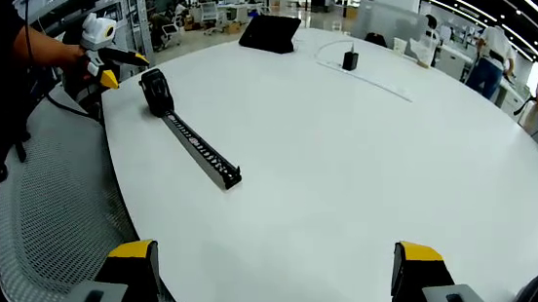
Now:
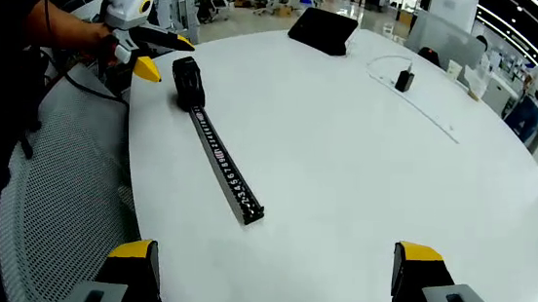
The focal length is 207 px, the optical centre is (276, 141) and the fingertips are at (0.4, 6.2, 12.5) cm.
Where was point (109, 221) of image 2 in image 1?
[102, 215]
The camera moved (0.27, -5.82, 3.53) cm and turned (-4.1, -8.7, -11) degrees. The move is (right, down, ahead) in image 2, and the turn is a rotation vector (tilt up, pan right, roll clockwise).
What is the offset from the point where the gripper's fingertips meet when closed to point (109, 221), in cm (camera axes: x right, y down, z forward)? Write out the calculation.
Same point in image 1: (102, 215)
Lens distortion: too large to triangulate
Estimated depth ≈ 18.1 cm
Right of the camera ≈ -20.8 cm
Down from the camera ≈ 9.9 cm
Offset = (right, down, depth) - fingertips = (-20.8, 9.9, 18.1) - (0.4, 6.2, 12.5) = (-21.2, 3.7, 5.6) cm
Between the fingers? no
